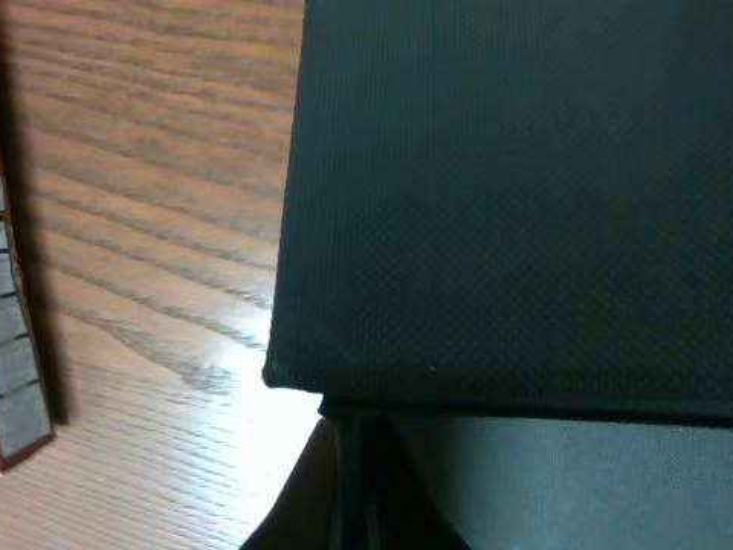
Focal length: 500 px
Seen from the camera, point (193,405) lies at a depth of 16.8 cm.
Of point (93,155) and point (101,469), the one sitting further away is point (101,469).
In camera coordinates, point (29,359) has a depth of 16.4 cm.
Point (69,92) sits 15.5 cm from the camera.
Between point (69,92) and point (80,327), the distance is 8.0 cm.
